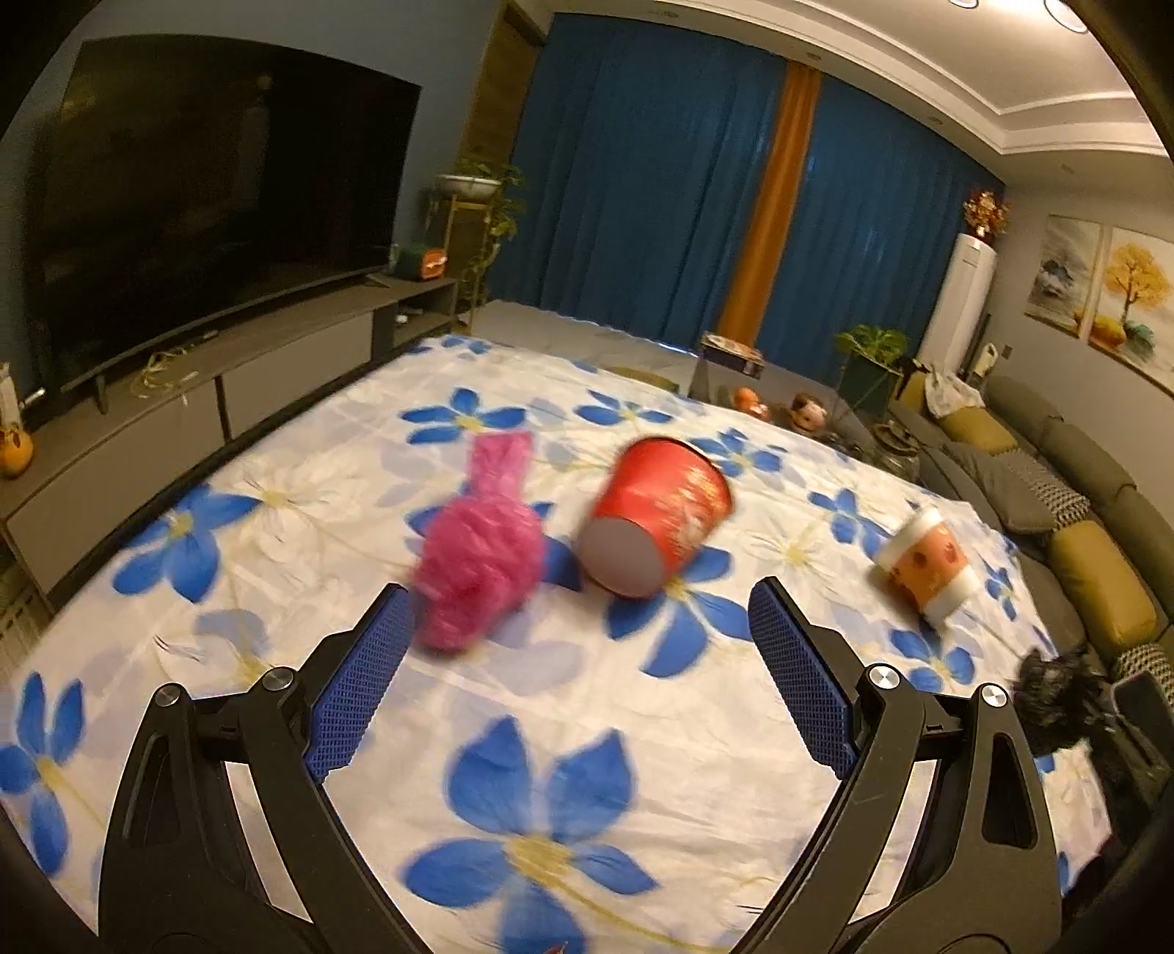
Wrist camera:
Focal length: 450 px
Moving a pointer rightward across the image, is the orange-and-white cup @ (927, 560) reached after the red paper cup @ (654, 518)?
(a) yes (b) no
(a) yes
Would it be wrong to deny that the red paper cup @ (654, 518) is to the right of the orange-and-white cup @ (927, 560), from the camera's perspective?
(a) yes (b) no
(b) no
